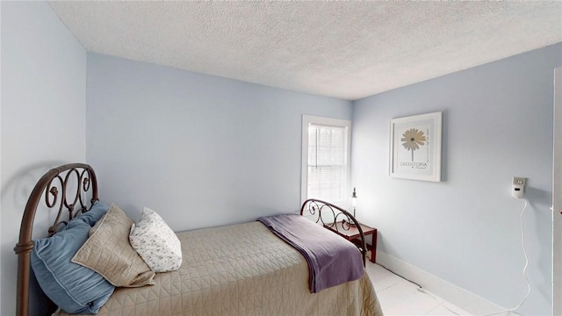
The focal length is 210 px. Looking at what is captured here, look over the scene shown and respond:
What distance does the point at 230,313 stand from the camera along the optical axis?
138 centimetres

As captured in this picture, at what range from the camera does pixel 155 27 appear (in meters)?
1.52

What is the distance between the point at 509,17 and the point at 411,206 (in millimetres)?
1952

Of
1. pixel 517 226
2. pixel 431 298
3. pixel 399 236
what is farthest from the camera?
pixel 399 236

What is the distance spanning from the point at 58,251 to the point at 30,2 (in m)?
1.30

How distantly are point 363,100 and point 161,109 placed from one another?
2.69 m

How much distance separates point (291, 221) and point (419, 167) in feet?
5.32

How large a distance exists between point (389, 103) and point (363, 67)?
0.96 metres

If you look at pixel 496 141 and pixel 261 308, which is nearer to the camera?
pixel 261 308

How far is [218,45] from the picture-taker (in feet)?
5.74

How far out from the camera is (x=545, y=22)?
1410 mm

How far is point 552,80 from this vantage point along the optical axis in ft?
5.46

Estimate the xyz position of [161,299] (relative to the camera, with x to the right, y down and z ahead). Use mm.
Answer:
(-696, 823, 1247)

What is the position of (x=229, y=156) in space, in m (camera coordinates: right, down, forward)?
(-0.60, -0.02, 2.49)

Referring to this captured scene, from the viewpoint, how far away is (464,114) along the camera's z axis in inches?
84.9

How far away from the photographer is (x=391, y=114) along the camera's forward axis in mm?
2826

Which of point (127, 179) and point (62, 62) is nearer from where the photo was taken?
point (62, 62)

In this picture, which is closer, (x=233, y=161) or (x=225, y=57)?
(x=225, y=57)

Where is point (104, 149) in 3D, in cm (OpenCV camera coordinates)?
(-160, -8, 196)

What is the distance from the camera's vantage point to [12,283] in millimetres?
1042

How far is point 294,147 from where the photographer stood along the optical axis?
9.59 feet

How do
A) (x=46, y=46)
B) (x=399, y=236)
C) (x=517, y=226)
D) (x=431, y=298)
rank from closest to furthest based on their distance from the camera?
(x=46, y=46) → (x=517, y=226) → (x=431, y=298) → (x=399, y=236)

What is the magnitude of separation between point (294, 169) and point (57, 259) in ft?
7.55
